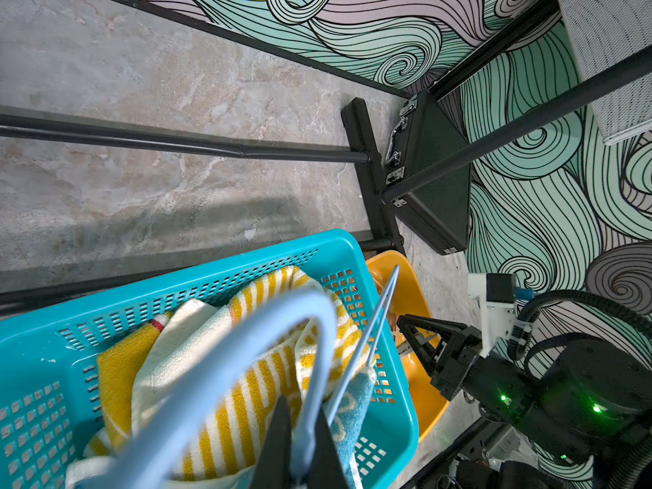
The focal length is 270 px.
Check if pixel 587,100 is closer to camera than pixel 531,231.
yes
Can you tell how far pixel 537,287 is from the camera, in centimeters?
approximately 67.7 cm
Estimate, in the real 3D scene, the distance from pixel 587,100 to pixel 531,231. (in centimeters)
approximately 41.3 cm
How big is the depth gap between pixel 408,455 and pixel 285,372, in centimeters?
approximately 6.0 cm
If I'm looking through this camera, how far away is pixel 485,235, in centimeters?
approximately 74.7 cm
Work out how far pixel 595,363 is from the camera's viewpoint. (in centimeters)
approximately 26.0 cm
